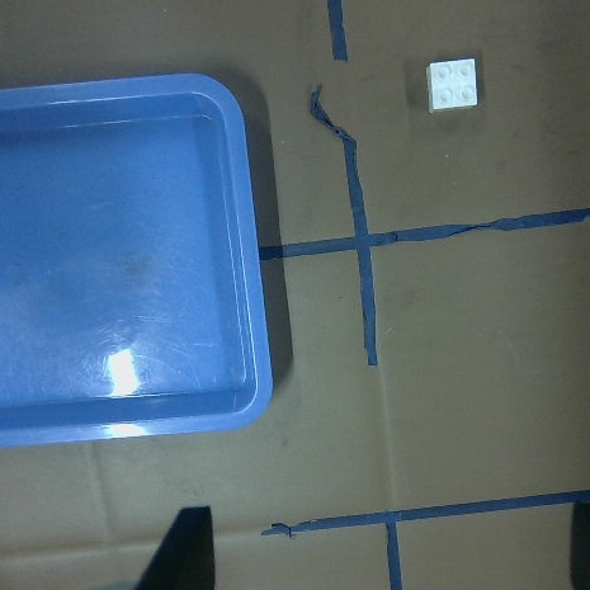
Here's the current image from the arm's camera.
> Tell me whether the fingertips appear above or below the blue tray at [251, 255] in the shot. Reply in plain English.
The fingertips appear below the blue tray at [251, 255] in the shot.
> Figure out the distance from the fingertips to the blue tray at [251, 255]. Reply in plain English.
About 29.9cm from the blue tray at [251, 255].
